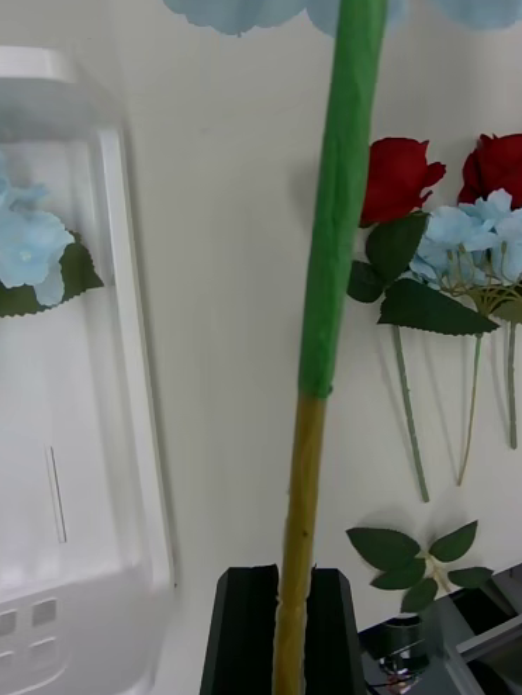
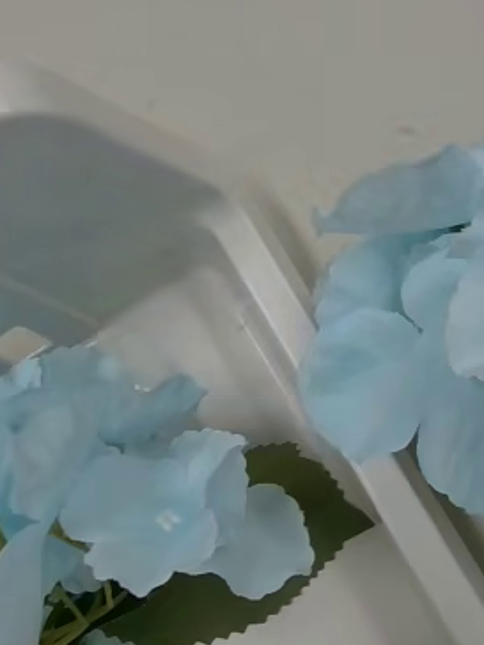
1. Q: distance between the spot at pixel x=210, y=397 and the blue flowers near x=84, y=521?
About 98 millimetres
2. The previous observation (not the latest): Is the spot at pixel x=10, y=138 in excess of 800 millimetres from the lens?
No
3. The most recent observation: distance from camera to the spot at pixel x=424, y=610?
About 217 millimetres
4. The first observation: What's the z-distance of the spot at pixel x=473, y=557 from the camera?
About 574 millimetres
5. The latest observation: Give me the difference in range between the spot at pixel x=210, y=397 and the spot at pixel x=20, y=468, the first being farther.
About 91 millimetres
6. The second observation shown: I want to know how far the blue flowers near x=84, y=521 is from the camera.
About 153 millimetres
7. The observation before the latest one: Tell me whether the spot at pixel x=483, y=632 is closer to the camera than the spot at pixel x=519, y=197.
No
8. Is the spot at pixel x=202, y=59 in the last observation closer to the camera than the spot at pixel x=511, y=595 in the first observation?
Yes
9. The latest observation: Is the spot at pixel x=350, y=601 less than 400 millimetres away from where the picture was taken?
Yes
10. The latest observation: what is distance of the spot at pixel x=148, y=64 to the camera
About 285 millimetres
